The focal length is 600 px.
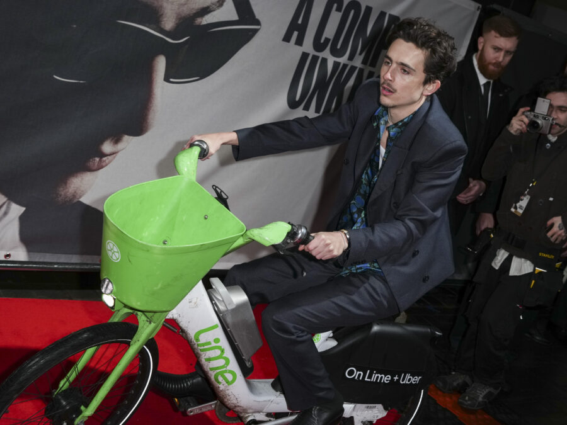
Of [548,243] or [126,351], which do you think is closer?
[126,351]

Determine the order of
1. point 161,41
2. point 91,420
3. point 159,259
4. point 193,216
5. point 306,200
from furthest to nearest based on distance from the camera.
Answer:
point 306,200, point 161,41, point 91,420, point 193,216, point 159,259

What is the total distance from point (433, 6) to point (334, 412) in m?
3.49

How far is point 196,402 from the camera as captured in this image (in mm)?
2964

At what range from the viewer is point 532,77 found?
5664mm

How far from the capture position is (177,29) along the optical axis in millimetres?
3935

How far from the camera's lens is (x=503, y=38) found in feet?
14.8

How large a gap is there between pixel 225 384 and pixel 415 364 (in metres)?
1.02

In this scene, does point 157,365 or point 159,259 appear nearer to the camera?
point 159,259

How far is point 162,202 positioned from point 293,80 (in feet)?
8.35

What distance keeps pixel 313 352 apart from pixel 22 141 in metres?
2.25

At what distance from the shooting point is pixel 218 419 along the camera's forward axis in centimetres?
318

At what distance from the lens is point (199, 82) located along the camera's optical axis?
412 centimetres

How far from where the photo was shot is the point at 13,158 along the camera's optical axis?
3.66 meters

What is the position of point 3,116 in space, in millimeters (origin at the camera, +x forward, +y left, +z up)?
(3531, 1675, 573)

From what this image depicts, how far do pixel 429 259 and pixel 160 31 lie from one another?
2.30m

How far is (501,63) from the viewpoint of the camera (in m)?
4.57

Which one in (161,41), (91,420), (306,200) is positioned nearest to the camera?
(91,420)

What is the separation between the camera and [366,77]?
4951 mm

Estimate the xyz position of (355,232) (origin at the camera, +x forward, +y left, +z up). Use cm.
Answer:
(236, -28, -8)

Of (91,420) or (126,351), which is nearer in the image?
(126,351)

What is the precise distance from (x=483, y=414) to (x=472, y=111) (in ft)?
7.27

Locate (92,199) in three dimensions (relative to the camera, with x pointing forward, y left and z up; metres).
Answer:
(3.99, 1.28, 0.08)
